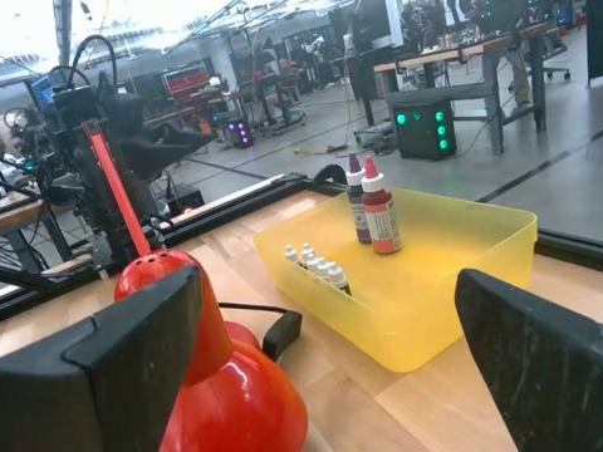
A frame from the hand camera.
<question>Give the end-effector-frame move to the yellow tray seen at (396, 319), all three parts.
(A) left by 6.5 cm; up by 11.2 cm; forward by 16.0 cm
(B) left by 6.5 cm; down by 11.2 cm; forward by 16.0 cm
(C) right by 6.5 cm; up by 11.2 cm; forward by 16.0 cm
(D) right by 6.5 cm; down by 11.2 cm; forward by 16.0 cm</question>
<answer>(D) right by 6.5 cm; down by 11.2 cm; forward by 16.0 cm</answer>
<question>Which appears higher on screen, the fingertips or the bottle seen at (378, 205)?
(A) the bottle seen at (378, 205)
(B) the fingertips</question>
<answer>(A) the bottle seen at (378, 205)</answer>
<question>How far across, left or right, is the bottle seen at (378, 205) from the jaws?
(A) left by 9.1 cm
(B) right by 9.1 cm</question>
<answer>(B) right by 9.1 cm</answer>
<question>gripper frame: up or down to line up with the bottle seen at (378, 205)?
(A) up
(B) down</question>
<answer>(B) down</answer>
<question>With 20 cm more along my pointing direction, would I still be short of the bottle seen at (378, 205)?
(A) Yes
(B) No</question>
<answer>(A) Yes</answer>
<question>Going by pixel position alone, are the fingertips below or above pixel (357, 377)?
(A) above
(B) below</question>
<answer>(A) above</answer>
